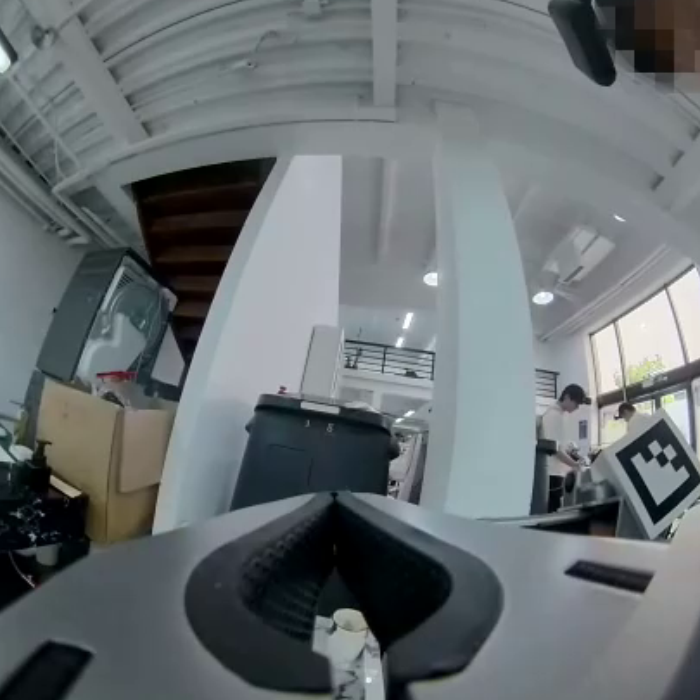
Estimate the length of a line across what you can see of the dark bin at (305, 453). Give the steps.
True span ≈ 52.0 cm
Edges: (244, 451), (389, 451)
Span in pixels = 389 - 244 = 145 px
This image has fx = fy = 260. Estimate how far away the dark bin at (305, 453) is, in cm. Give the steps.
Distance from the camera = focal length · true span / span in pixels = 260 · 52.0 / 145 = 93.2 cm
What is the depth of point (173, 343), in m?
2.575
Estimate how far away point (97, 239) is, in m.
2.037
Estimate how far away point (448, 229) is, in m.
0.761
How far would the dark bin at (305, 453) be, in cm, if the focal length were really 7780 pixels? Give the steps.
Distance from the camera = focal length · true span / span in pixels = 7780 · 52.0 / 145 = 2790.1 cm
